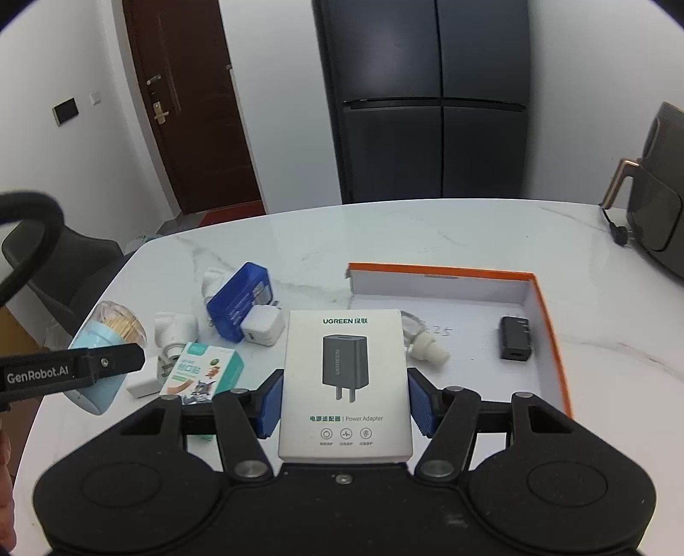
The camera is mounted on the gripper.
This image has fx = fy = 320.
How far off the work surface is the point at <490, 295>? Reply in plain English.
It's 16 millimetres up.
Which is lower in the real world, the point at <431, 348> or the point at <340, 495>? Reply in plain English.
It's the point at <431, 348>.
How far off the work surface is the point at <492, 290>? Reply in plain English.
Its height is 24 millimetres.
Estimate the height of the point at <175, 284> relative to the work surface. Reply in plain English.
It's 0 millimetres up.
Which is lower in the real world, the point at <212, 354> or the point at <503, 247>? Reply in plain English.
The point at <503, 247> is lower.
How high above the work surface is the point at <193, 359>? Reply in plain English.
It's 33 millimetres up.
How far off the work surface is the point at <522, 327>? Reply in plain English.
Its height is 24 millimetres.
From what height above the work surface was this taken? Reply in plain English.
The camera is at 282 millimetres.
